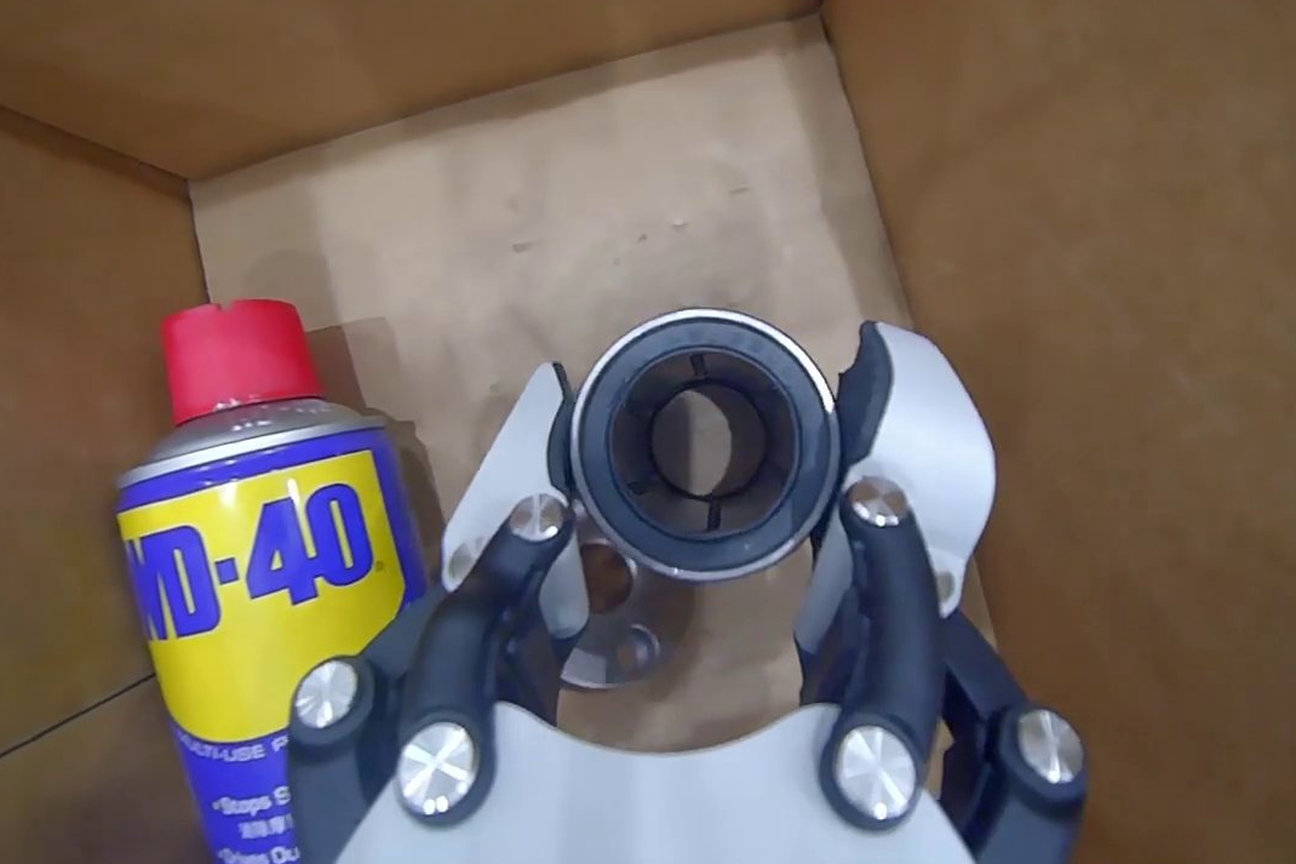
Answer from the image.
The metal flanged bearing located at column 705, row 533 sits 11 cm from the camera.
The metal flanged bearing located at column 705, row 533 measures 5 cm across.
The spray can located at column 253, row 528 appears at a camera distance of 12 cm.
